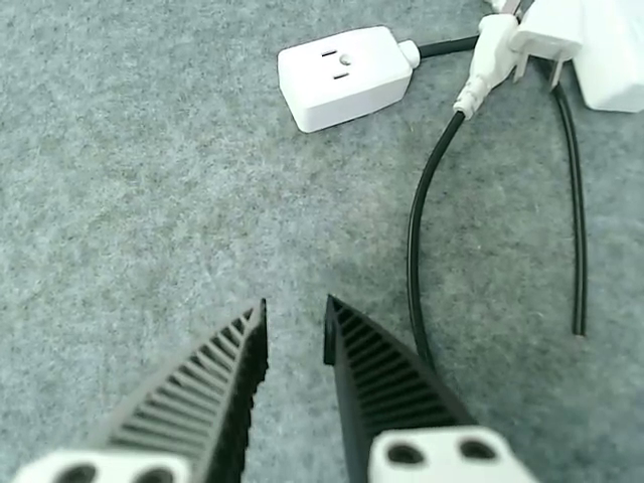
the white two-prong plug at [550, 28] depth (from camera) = 170 mm
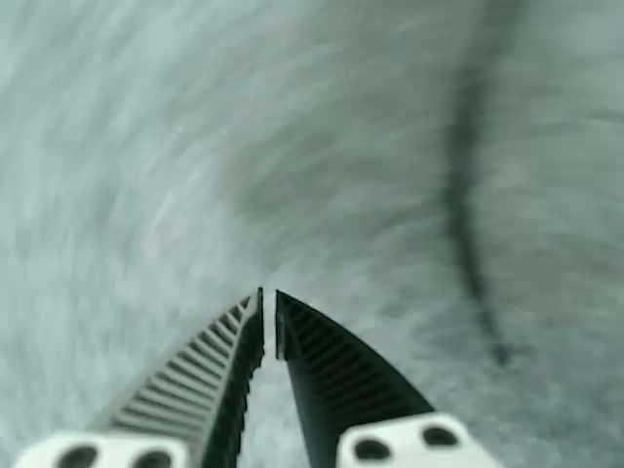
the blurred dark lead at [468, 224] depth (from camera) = 128 mm
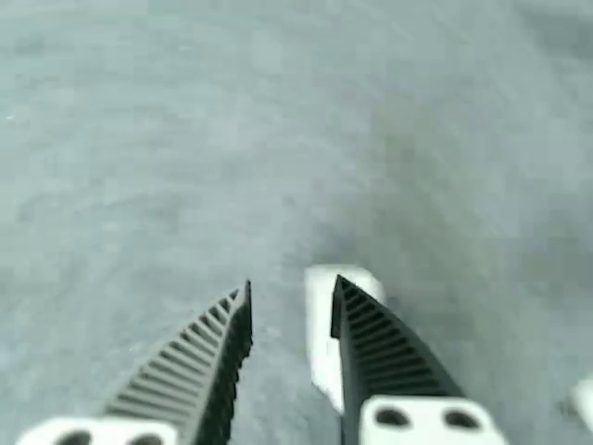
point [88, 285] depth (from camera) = 203 mm
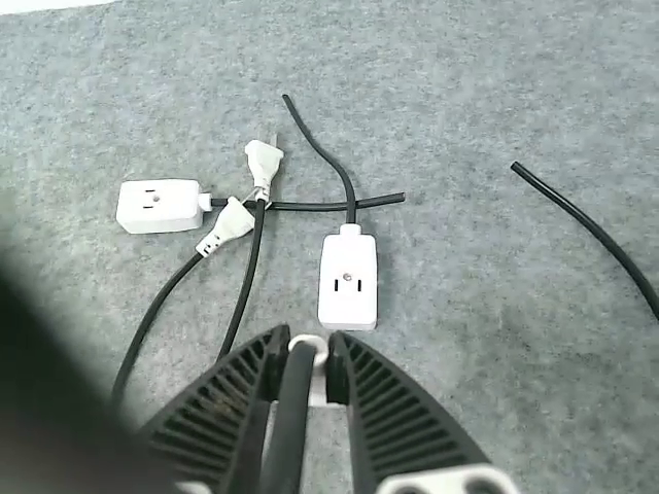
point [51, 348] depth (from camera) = 286 mm
